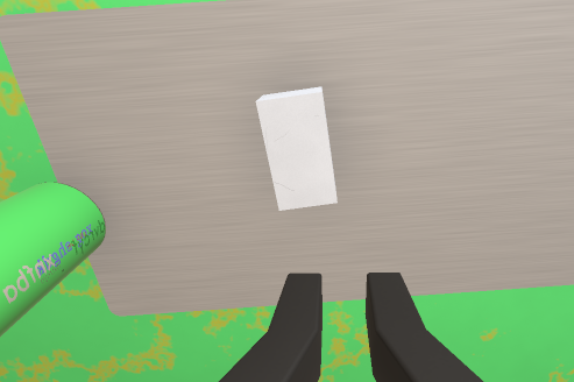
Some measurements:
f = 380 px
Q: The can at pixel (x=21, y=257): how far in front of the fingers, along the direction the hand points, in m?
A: 0.078 m in the pointing direction.
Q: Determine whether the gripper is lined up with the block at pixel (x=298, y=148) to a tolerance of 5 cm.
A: yep
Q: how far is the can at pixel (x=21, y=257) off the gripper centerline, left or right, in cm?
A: Around 15.4 cm left.
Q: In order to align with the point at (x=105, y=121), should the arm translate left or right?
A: My answer: left.
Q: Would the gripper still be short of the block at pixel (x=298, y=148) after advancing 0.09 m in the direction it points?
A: yep
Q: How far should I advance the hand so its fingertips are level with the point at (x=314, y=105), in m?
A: About 0.128 m, forward only.
